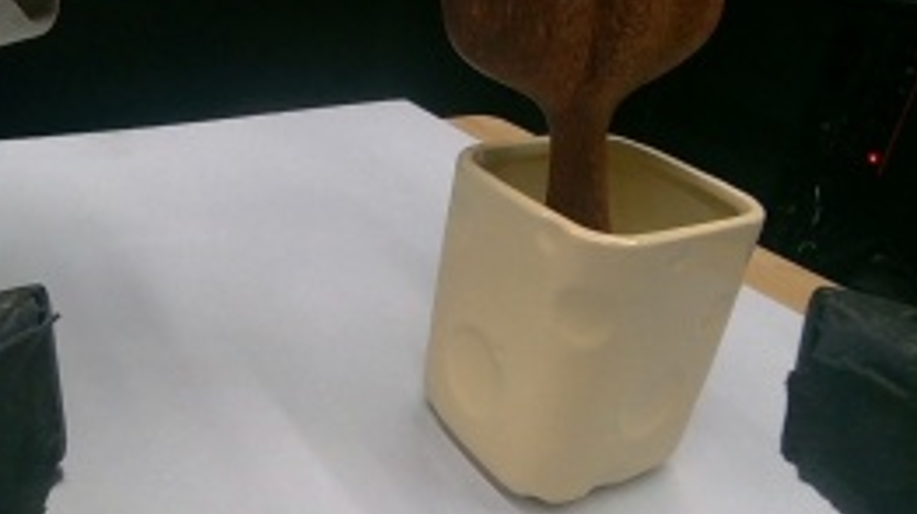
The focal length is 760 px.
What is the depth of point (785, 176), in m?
1.52
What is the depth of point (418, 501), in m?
0.27
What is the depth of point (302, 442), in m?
0.29
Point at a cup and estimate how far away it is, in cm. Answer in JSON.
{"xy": [582, 312], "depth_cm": 22.5}
